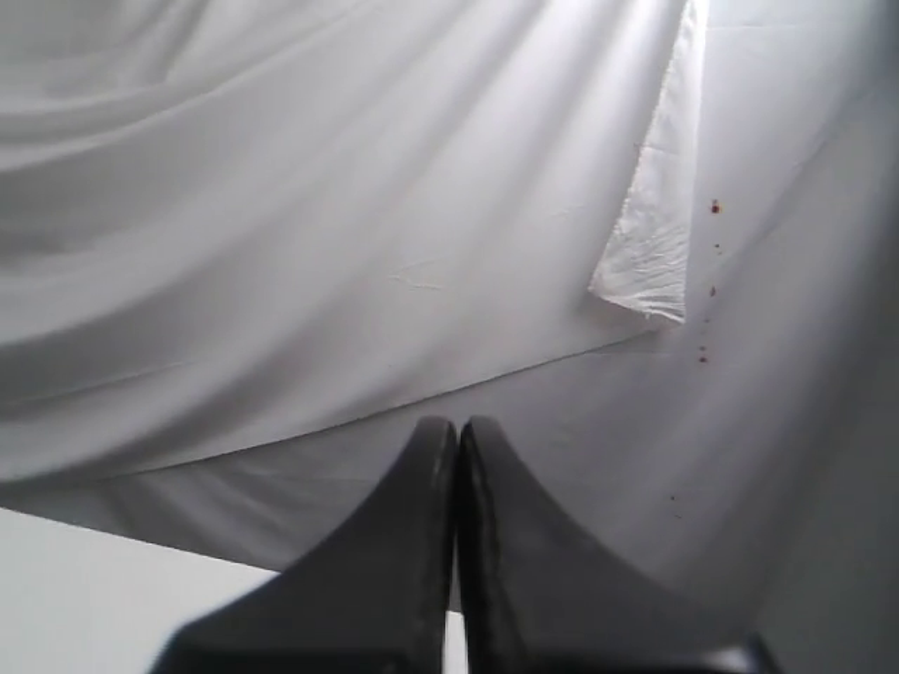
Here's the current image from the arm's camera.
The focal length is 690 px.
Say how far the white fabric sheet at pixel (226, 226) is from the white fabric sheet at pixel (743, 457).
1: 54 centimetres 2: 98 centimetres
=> 2: 98 centimetres
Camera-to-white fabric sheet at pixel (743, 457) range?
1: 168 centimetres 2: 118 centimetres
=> 2: 118 centimetres
